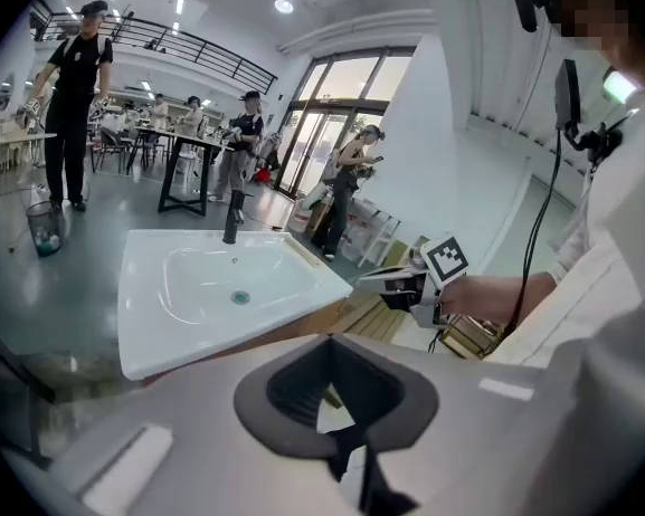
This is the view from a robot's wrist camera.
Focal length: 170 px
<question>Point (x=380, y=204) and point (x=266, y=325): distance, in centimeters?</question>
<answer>about 251.7 cm</answer>
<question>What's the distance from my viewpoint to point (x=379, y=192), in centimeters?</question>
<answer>about 242.1 cm</answer>
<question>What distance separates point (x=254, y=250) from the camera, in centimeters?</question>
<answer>about 56.1 cm</answer>
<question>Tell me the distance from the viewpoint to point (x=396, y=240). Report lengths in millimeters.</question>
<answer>about 2340 mm</answer>
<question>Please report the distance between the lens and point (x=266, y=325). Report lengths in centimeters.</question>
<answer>about 32.5 cm</answer>
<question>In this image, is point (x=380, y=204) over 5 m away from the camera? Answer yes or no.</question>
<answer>no</answer>
